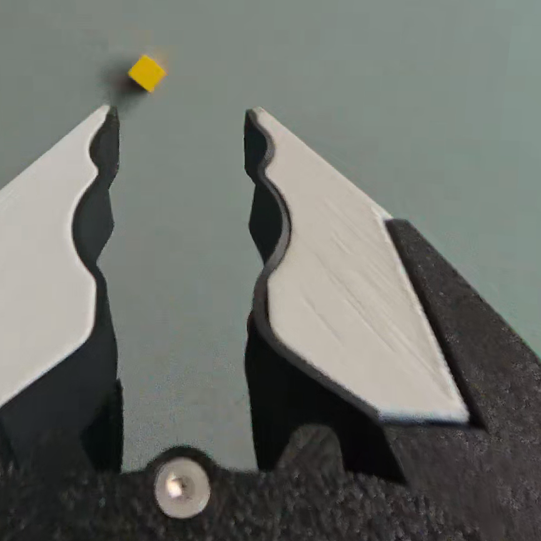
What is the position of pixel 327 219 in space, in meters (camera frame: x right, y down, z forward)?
(0.010, -0.010, 0.096)

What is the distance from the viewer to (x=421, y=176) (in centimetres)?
22.6

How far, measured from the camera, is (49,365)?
0.068m

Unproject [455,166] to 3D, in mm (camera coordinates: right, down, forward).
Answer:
(78, -47, 228)

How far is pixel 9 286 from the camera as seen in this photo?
7.6 centimetres

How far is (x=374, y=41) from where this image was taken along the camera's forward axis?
20.4 centimetres

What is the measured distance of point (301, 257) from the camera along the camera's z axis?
0.088m

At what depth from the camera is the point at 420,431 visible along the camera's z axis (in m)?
0.070

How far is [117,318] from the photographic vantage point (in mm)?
223

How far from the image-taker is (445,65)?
8.38 inches

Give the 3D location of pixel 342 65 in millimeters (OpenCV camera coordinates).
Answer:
(30, -87, 205)

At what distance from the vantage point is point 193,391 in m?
0.239
